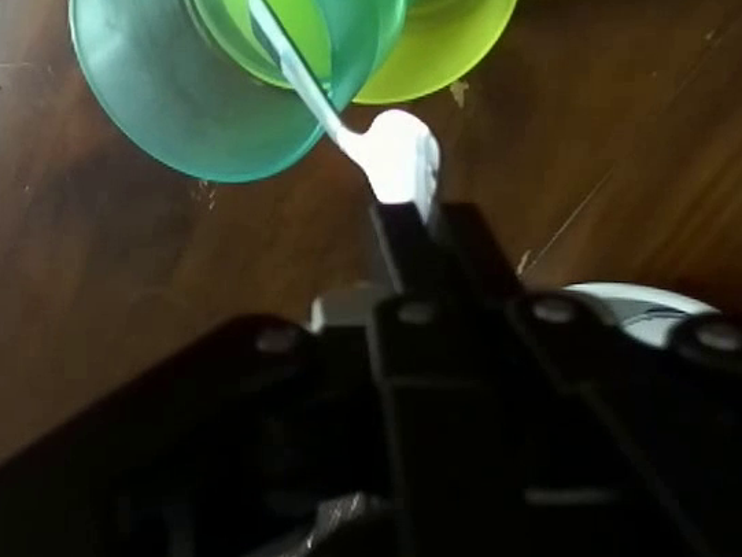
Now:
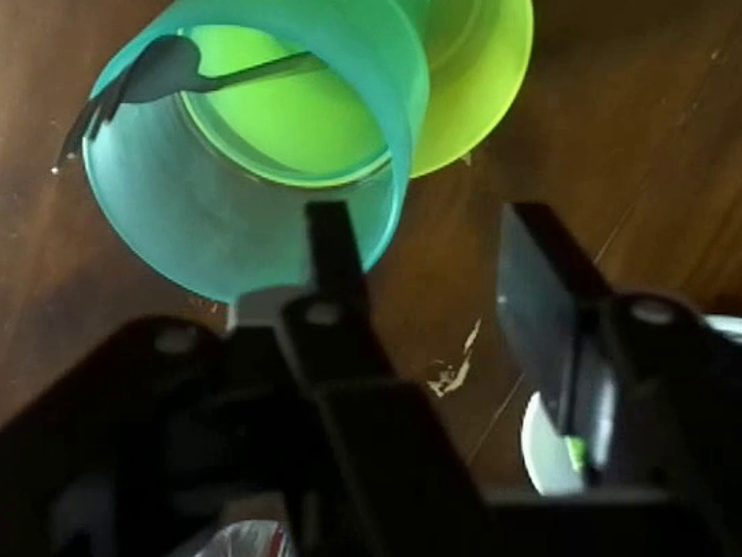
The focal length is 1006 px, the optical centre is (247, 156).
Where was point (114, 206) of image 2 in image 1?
[92, 63]
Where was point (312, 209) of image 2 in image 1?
on the gripper
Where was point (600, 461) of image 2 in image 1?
on the gripper
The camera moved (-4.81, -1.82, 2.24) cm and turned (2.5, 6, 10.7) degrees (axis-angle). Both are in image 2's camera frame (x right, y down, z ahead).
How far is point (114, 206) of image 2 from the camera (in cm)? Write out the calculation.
Match in image 1: (92, 63)
Lens distortion: small
With the camera's turn undone = (92, 63) rotated by (-2.5, -6, -10.7) degrees = (-28, 146)
Shift in x = -28 − 114 = -142 px
Pixels from centre = -28 − 247 = -275 px
Depth = (focal length × move right − pixels from centre × move ahead) / shift = (1006 × (-4.81) − (-275) × 2.24) / (-142) = (-4838.86 − (-616)) / (-142) = -4222.86 / (-142) = 29.7 cm
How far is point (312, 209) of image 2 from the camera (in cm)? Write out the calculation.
Match in image 1: it moves with the camera, so can't triangulate
Estimated depth ≈ 16.7 cm
